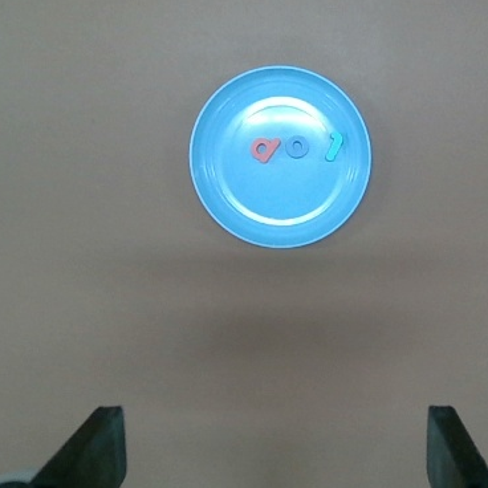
Estimate how much forward motion is left before the fingertips come level with the blue plate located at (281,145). Report lengths in millimeters. 424 millimetres
